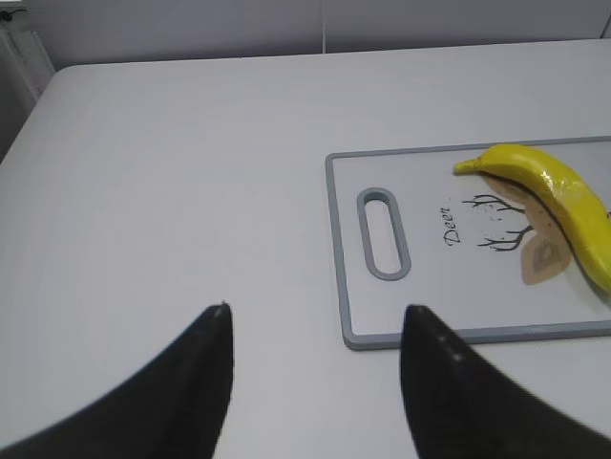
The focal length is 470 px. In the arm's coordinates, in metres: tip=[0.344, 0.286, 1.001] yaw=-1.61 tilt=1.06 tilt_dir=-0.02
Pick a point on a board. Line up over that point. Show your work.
Board: pixel (482, 255)
Spot straight below the gripper: below the image
Gap right in the image ≈ 0.145 m
Gap up in the image ≈ 0.197 m
Image right, in the arm's axes = (cos(yaw), sin(yaw)) = (cos(-1.61), sin(-1.61)) = (-0.039, -0.999)
Image up, in the arm's axes = (-sin(yaw), cos(yaw)) = (0.999, -0.039)
Move = gap right * image right + gap up * image up = 0.145 * (-0.039, -0.999) + 0.197 * (0.999, -0.039) = (0.191, -0.153) m
Goal = tip + move = (0.344, 0.286) + (0.191, -0.153) = (0.535, 0.133) m
Length of the move = sqrt(0.191^2 + (-0.153)^2) = 0.245 m
Lined up before the move (within 0.02 m)? 0.245 >= 0.02, so no
